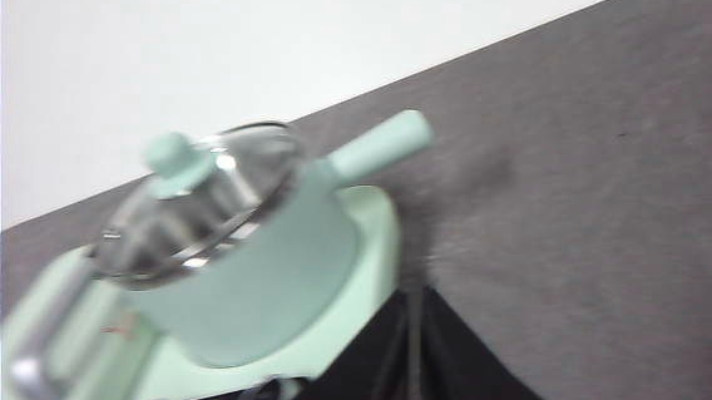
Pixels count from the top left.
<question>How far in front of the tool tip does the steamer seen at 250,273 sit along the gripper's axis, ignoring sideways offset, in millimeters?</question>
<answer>190mm</answer>
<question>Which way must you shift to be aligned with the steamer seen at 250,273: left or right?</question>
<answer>left</answer>
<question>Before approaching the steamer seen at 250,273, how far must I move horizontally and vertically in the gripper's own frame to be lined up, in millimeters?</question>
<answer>97mm left, 107mm down</answer>
